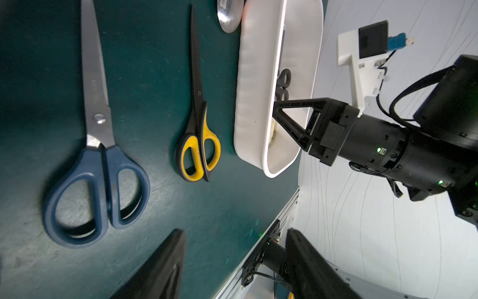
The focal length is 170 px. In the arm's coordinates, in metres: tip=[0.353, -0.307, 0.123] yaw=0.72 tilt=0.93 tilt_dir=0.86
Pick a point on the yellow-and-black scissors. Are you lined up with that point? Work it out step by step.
Yellow-and-black scissors: at (198, 132)
Spot straight below the gripper: (147, 179)
Offset right in the image: about 0.062 m
Offset up in the image: about 0.028 m
Image right, in the arm's axes = (cos(yaw), sin(yaw)) = (cos(0.72), sin(0.72)) = (0.752, 0.659)
Image up, in the arm's axes = (-sin(yaw), cos(yaw)) = (-0.659, 0.752)
Move = offset right * image right + offset up * image up = 0.062 * (0.752, 0.659) + 0.028 * (-0.659, 0.752) = (0.028, 0.062) m
Target = tip + move = (0.353, -0.307) + (0.028, 0.062) = (0.381, -0.245) m
Length of the move = sqrt(0.028^2 + 0.062^2) = 0.068 m
Lined up (within 0.02 m)? 0.068 >= 0.02, so no
